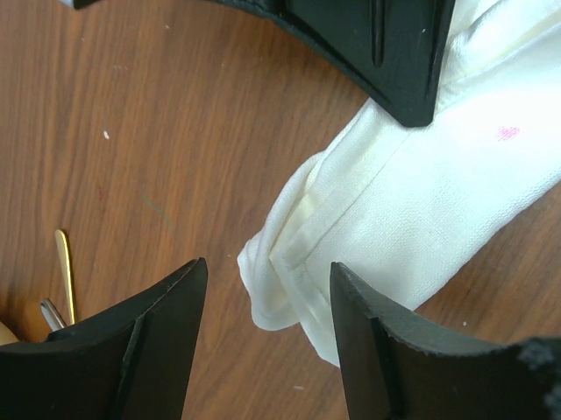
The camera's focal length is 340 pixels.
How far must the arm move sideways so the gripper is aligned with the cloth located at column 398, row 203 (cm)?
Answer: right 6.1
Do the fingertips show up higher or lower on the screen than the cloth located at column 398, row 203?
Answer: lower
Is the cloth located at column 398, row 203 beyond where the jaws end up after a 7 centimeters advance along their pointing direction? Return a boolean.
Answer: false
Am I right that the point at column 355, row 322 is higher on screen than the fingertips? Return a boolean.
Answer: false
